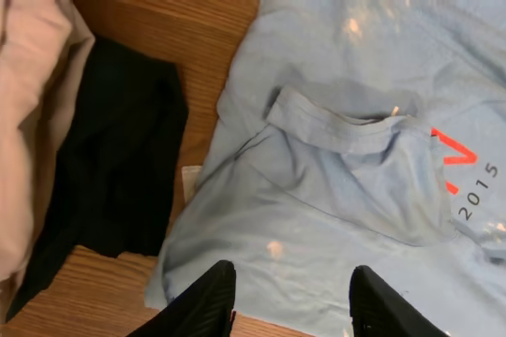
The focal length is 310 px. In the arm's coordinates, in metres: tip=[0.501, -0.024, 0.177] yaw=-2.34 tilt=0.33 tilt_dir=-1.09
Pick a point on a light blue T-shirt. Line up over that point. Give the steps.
Light blue T-shirt: at (399, 163)
Spot straight below the gripper: (271, 178)
Error right in the image ≈ 0.118 m
Error up in the image ≈ 0.014 m
Image right, in the arm's axes = (cos(yaw), sin(yaw)) = (cos(-2.34), sin(-2.34)) = (-0.696, -0.718)
Image up, in the arm's axes = (-sin(yaw), cos(yaw)) = (0.718, -0.696)
Move = error right × image right + error up × image up = 0.118 × (-0.696, -0.718) + 0.014 × (0.718, -0.696) = (-0.072, -0.094) m
Target = tip + move = (0.501, -0.024) + (-0.072, -0.094) = (0.429, -0.118) m
Length of the move = √((-0.072)² + (-0.094)²) = 0.118 m
Lined up already (within 0.02 m)? 0.118 ≥ 0.02, so no
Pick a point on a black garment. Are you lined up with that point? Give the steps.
Black garment: at (110, 209)
Spot straight below the gripper: (271, 178)
Error right in the image ≈ -0.130 m
Error up in the image ≈ -0.021 m
Image right, in the arm's axes = (cos(yaw), sin(yaw)) = (cos(-2.34), sin(-2.34)) = (-0.696, -0.718)
Image up, in the arm's axes = (-sin(yaw), cos(yaw)) = (0.718, -0.696)
Move = error right × image right + error up × image up = -0.130 × (-0.696, -0.718) + (-0.021) × (0.718, -0.696) = (0.075, 0.108) m
Target = tip + move = (0.501, -0.024) + (0.075, 0.108) = (0.576, 0.084) m
Length of the move = √(0.075² + 0.108²) = 0.131 m
Lined up (within 0.02 m)? 0.131 ≥ 0.02, so no
